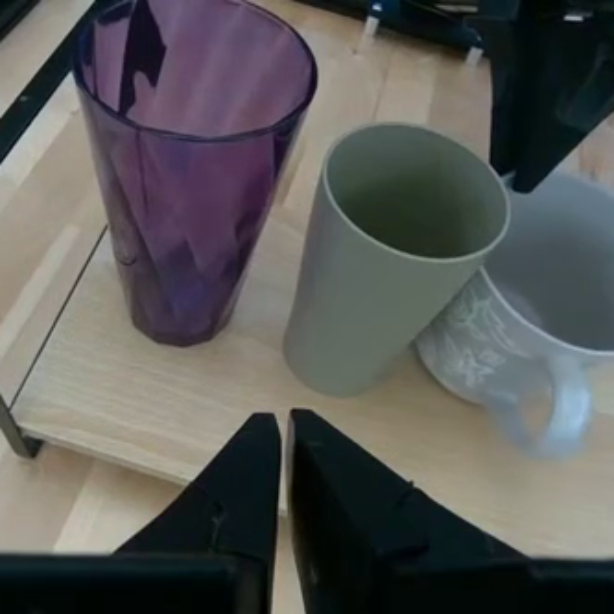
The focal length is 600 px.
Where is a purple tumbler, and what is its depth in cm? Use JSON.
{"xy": [196, 67], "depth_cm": 25.8}
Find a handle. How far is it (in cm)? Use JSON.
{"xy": [561, 441], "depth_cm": 25.9}
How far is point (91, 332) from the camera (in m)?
0.330
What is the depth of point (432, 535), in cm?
6.4
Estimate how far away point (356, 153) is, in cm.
24.8
